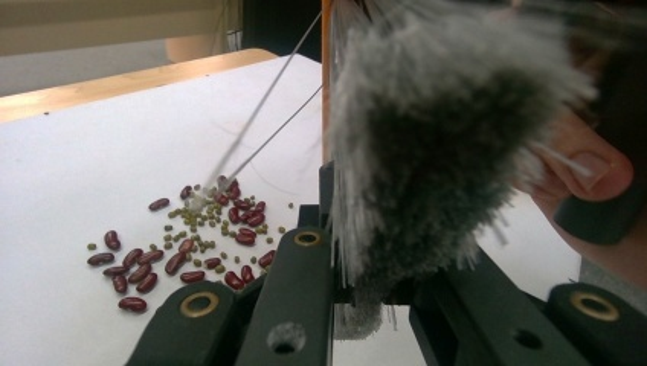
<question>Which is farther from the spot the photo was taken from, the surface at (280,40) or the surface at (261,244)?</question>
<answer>The more distant is the surface at (280,40).</answer>
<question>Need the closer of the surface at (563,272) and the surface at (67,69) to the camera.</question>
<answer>The surface at (563,272), it seems.</answer>
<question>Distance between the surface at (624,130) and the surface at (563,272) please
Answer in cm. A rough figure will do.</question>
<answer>The distance is about 23 centimeters.</answer>
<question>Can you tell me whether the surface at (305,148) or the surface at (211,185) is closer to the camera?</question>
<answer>It looks like the surface at (211,185) is nearer.</answer>
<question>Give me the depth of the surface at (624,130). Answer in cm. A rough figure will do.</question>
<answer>The depth is 10 centimeters.</answer>
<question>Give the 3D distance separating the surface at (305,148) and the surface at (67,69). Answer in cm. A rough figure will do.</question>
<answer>Best guess: 143 centimeters.</answer>
